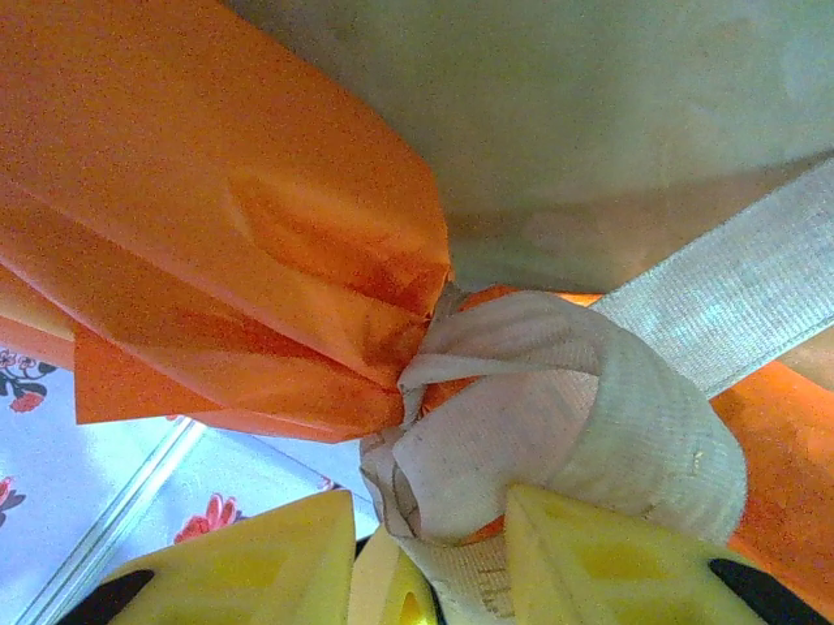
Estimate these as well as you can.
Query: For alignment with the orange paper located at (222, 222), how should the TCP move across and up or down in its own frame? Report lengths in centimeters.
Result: The gripper should go 3.3 centimeters left and 5.2 centimeters up.
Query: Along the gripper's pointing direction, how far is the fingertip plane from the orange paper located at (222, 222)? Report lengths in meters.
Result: Roughly 0.008 meters.
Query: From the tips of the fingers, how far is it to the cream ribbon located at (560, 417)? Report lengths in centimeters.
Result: Approximately 3.0 centimeters.
